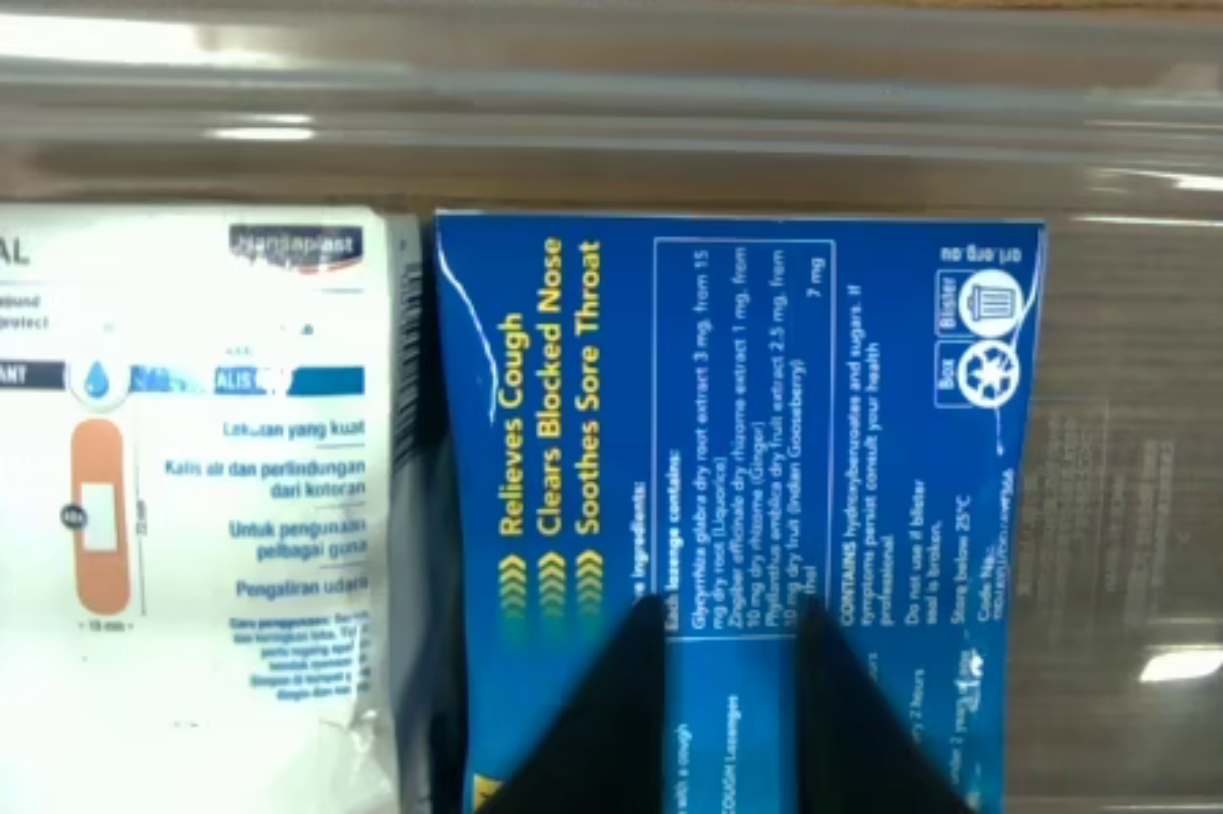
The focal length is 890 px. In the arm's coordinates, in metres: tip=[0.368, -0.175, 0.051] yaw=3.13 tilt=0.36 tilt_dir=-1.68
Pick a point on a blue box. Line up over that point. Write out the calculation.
Blue box: at (739, 382)
Going straight down, the gripper lands at: (725, 562)
Offset right in the image ≈ 0.002 m
Offset up in the image ≈ 0.024 m
Image right, in the arm's axes = (cos(yaw), sin(yaw)) = (cos(3.13), sin(3.13)) = (-1.000, 0.012)
Image up, in the arm's axes = (-sin(yaw), cos(yaw)) = (-0.012, -1.000)
Move = offset right × image right + offset up × image up = 0.002 × (-1.000, 0.012) + 0.024 × (-0.012, -1.000) = (-0.002, -0.024) m
Goal = tip + move = (0.368, -0.175) + (-0.002, -0.024) = (0.366, -0.199) m
Length of the move = √((-0.002)² + (-0.024)²) = 0.024 m
Lined up before moving (within 0.02 m)? 0.024 ≥ 0.02, so no
